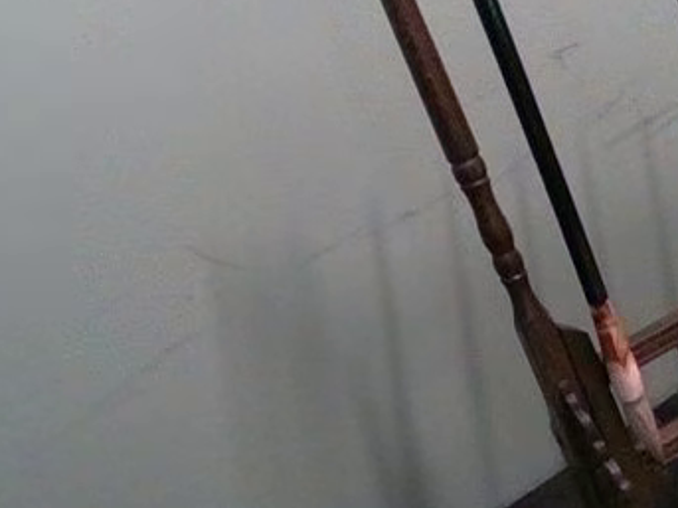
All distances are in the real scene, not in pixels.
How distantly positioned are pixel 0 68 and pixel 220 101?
87 mm

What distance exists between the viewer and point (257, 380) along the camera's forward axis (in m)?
0.392

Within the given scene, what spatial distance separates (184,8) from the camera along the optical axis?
0.342 metres

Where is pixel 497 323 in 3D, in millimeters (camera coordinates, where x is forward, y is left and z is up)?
(402, -83, -36)

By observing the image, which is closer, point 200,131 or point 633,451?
point 633,451

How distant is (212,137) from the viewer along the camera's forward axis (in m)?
0.364

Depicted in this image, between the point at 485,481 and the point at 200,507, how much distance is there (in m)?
0.141

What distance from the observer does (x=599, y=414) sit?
9.29 inches

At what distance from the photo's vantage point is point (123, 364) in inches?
14.96

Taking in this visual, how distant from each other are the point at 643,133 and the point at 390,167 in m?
0.129

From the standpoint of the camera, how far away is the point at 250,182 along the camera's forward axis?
14.63 inches

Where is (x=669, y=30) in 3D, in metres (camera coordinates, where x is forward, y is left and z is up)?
(0.366, -0.165, 0.112)

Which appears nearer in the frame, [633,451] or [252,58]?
[633,451]

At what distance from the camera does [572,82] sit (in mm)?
369

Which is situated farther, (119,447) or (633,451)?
(119,447)

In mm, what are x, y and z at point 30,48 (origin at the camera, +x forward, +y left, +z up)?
(330, 123, 84)

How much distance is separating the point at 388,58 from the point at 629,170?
0.438 ft

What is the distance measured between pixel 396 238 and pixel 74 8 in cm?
17.4

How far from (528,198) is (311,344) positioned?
0.421 ft

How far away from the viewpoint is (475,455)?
15.73 inches

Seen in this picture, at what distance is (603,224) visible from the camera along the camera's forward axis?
0.374 m
